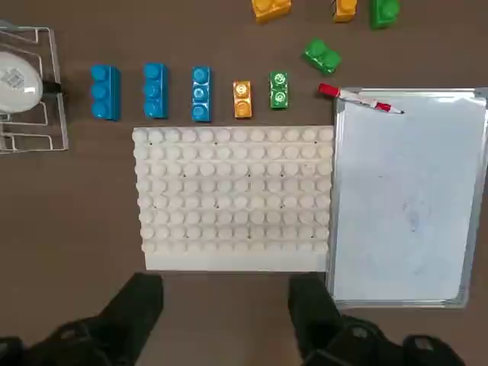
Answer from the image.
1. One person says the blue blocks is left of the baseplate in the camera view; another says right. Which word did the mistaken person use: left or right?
Right
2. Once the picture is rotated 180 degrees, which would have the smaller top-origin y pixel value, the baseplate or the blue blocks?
The baseplate
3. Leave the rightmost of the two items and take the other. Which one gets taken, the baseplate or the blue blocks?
The blue blocks
